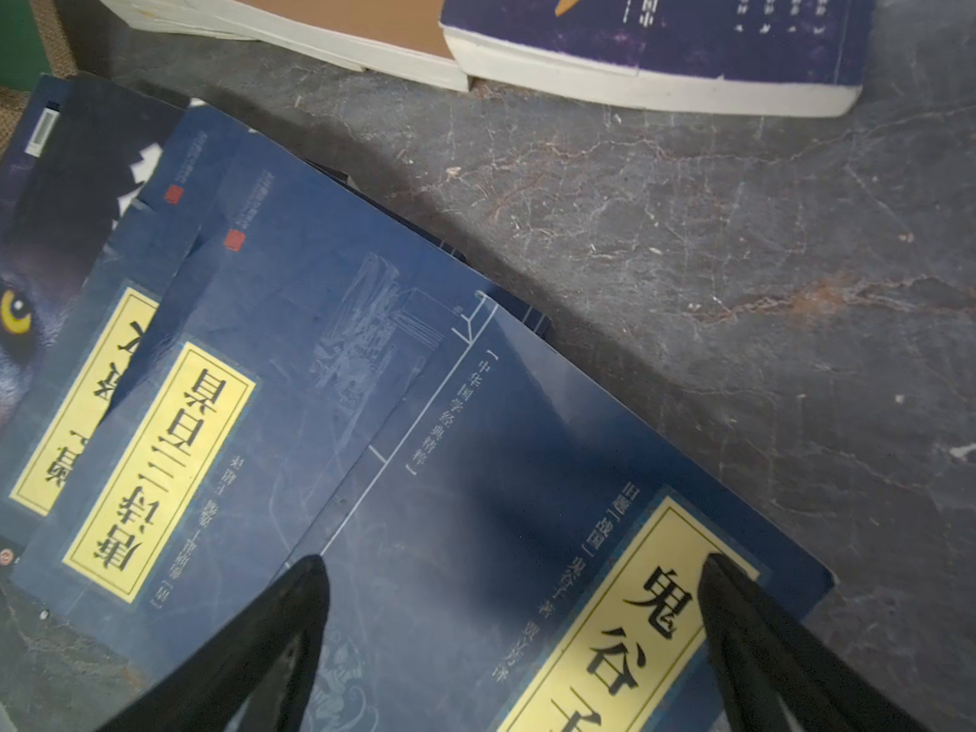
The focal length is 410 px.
1. gripper pushed 100 millimetres where it points... still short of the dark blue book at [312, 306]? Write 1 for yes and 0 for no.
0
2. Where does the dark blue book at [312, 306] sit laterally compared with the fingertips?
left 77 millimetres
3. From the wrist camera's point of view, how high or low is the dark blue book at [312, 306] relative to the gripper's aim?
up 34 millimetres
